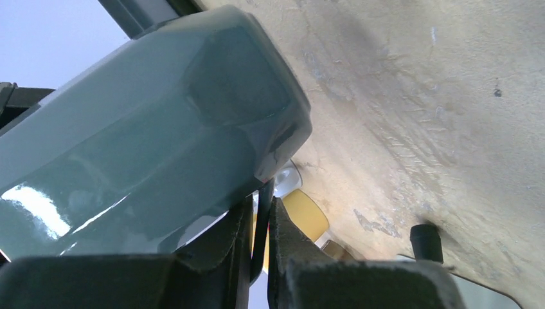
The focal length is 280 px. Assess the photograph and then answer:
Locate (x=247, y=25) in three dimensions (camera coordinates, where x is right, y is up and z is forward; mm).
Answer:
(-11, 48, 101)

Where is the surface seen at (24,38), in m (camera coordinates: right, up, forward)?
(-0.481, 0.226, 0.523)

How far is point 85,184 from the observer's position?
9.4 centimetres

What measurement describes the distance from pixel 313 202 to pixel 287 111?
0.879 ft

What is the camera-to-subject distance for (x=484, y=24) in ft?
0.323

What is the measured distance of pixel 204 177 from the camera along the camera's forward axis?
0.330 feet

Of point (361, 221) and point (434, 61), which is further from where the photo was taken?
point (361, 221)

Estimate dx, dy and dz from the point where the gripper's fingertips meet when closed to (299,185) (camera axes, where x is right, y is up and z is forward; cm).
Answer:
(3.6, -1.1, 19.5)

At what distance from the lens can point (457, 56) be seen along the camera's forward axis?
112 millimetres

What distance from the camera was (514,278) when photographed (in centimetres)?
16.9

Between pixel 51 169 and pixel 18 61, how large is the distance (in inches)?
24.09

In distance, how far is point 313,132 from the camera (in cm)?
24.2

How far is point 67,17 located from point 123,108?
0.641 meters

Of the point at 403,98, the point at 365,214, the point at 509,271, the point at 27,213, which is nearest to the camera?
the point at 27,213

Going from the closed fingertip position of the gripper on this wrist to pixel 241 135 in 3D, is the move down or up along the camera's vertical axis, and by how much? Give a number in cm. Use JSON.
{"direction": "up", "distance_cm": 3.2}

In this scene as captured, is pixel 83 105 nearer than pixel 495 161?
Yes

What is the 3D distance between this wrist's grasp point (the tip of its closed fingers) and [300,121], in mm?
54

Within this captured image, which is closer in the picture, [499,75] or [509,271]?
[499,75]

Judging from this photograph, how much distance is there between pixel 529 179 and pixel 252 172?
123 mm

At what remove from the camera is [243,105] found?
10.0cm

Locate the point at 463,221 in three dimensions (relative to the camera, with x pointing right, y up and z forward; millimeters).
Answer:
(116, -40, 170)

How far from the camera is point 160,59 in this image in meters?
0.096

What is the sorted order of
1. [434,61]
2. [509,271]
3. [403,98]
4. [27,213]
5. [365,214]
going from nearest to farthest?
[27,213] < [434,61] < [403,98] < [509,271] < [365,214]

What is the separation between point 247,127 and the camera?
0.101 m

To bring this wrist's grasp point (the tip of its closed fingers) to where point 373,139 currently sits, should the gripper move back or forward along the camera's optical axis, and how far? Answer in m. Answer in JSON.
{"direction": "forward", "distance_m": 0.039}

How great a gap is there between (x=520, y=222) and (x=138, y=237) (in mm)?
180

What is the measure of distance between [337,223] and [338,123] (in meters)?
0.177
